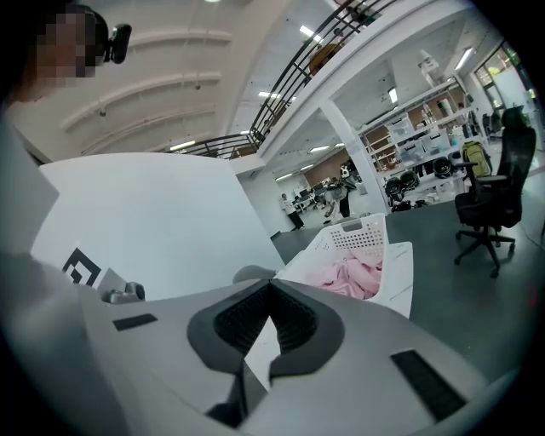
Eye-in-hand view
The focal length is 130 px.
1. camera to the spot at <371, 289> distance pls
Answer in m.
0.25 m
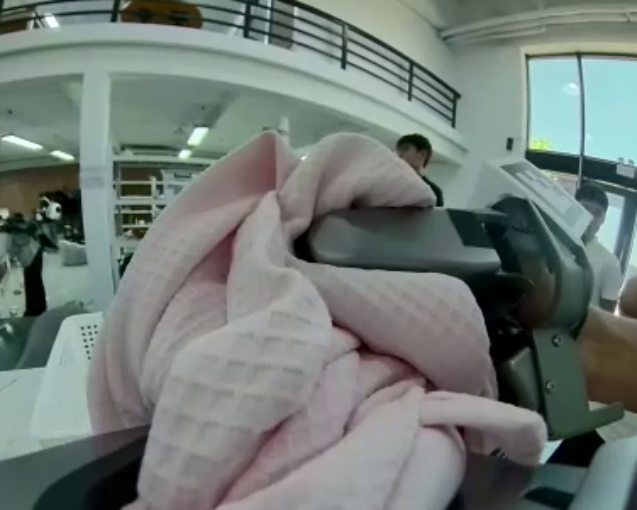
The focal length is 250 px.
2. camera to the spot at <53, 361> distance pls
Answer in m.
0.26 m
